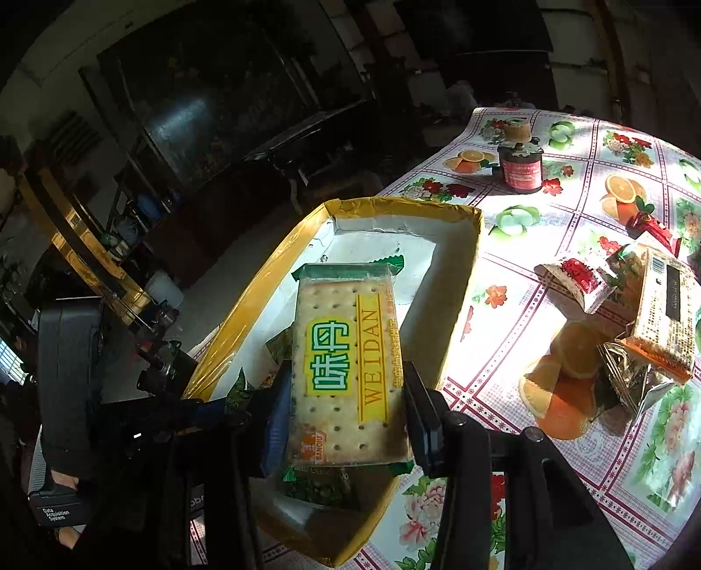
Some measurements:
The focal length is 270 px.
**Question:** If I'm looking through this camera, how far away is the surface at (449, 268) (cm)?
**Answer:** Roughly 23.1 cm.

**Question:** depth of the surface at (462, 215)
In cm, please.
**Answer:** I'd estimate 22.8 cm.

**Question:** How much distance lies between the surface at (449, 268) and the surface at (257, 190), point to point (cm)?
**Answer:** About 276.4 cm.

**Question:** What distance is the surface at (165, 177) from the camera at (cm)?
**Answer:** 205.4 cm from the camera.

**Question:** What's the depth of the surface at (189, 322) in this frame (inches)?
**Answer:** Somewhere near 77.0 in.

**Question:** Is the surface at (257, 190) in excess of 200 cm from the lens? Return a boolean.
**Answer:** true

